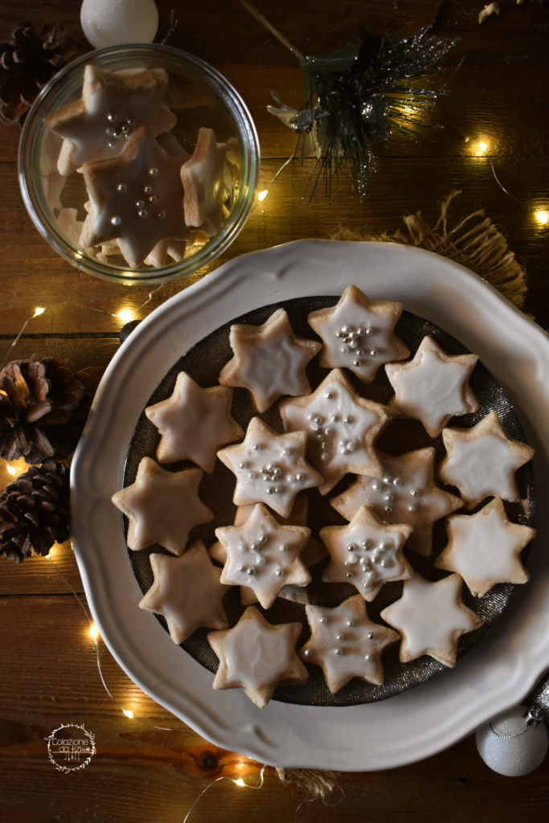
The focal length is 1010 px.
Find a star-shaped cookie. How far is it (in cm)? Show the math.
Pixel: (134, 199)
Edge pixels: (128, 264), (147, 132)
Span in pixels = sqrt((147 - 128)^2 + (264 - 132)^2) = 133 px
True span: about 7.0 cm
Depth = focal length * true span / span in pixels = 1010 * 7.0 / 133 = 53.2 cm
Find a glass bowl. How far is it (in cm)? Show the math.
Pixel: (190, 116)
Edge pixels: (30, 216), (246, 108)
Span in pixels = sqrt((246 - 30)^2 + (216 - 108)^2) = 241 px
True span: about 13.2 cm
Depth = focal length * true span / span in pixels = 1010 * 13.2 / 241 = 55.3 cm
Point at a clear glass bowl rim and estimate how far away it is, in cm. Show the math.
Pixel: (196, 74)
Edge pixels: (18, 174), (259, 146)
Span in pixels = sqrt((259 - 18)^2 + (174 - 146)^2) = 243 px
True span: about 13.2 cm
Depth = focal length * true span / span in pixels = 1010 * 13.2 / 243 = 54.9 cm
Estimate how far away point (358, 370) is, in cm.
57.9
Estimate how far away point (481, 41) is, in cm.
61.5
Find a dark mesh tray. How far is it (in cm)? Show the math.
Pixel: (321, 510)
Edge pixels: (239, 319), (420, 681)
Span in pixels = sqrt((420 - 239)^2 + (681 - 319)^2) = 405 px
True span: about 23.6 cm
Depth = focal length * true span / span in pixels = 1010 * 23.6 / 405 = 58.9 cm
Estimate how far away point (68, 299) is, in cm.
61.4
